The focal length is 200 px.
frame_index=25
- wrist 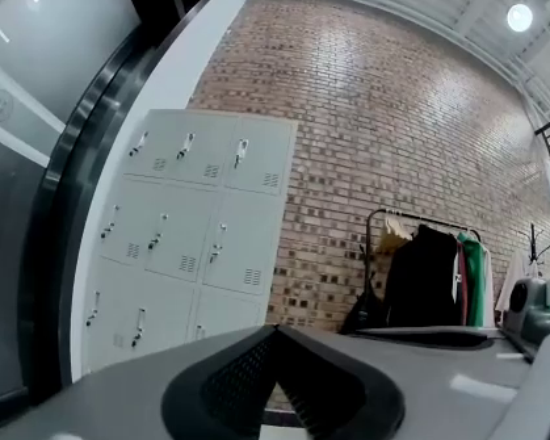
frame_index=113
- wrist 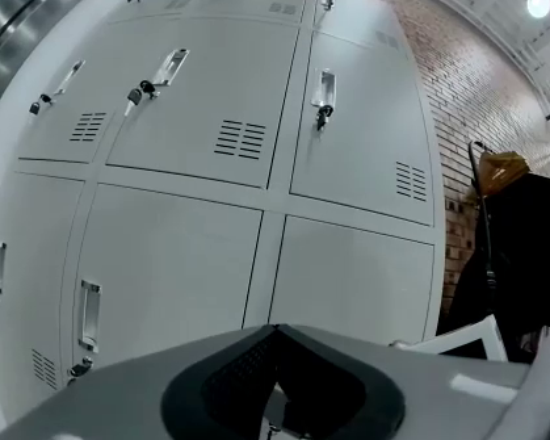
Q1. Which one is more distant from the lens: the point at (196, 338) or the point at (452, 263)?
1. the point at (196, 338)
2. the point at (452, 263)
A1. 2. the point at (452, 263)

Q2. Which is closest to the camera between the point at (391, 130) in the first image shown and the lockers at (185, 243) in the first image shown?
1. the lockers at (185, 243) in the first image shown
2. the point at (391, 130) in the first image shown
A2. 1. the lockers at (185, 243) in the first image shown

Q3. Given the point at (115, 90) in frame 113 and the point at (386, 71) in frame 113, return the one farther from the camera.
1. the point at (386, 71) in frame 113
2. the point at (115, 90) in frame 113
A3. 1. the point at (386, 71) in frame 113

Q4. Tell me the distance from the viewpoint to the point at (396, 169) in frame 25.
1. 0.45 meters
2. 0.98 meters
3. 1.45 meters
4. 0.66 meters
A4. 3. 1.45 meters

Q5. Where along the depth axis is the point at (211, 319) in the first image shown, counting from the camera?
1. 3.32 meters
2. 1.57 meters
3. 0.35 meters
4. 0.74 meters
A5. 4. 0.74 meters

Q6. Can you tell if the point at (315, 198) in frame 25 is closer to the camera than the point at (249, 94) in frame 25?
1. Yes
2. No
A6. 1. Yes

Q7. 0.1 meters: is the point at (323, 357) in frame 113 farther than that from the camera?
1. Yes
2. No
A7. 2. No

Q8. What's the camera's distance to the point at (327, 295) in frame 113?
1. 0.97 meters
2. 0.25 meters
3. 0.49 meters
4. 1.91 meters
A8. 2. 0.25 meters

